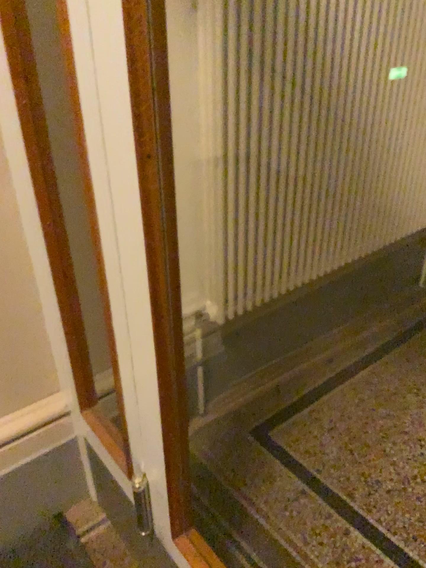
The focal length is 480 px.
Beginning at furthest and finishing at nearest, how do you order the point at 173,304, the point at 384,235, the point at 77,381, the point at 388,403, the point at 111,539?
the point at 384,235 > the point at 388,403 > the point at 111,539 > the point at 77,381 > the point at 173,304

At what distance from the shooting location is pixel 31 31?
1023 millimetres

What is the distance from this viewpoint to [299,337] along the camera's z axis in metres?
2.27

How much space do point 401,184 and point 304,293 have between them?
2.26 feet

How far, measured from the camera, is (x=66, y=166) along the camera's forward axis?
1.20 m

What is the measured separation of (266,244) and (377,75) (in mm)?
758

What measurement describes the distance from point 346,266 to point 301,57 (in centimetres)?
101

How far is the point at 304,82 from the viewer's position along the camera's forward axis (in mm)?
1560

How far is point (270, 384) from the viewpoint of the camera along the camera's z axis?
2094 mm

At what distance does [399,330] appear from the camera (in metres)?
2.42

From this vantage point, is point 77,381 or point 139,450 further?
point 77,381

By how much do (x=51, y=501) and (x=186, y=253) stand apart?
916 mm

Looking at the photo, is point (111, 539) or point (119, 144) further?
point (111, 539)

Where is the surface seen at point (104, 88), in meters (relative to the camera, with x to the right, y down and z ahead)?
(-0.15, -0.26, 0.65)

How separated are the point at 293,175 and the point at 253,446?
1.00 meters

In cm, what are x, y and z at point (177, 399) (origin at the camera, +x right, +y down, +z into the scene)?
(-6, 22, 86)

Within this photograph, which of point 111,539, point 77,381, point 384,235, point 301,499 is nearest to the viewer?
point 77,381

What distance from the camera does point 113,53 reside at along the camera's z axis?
1.99 feet

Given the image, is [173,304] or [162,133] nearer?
[162,133]

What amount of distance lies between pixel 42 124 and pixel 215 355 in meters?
1.16

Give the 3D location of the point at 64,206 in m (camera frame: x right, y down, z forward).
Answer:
(-0.39, -0.19, 1.25)

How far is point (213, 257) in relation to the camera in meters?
1.63

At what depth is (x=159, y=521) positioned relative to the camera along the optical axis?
3.65 feet
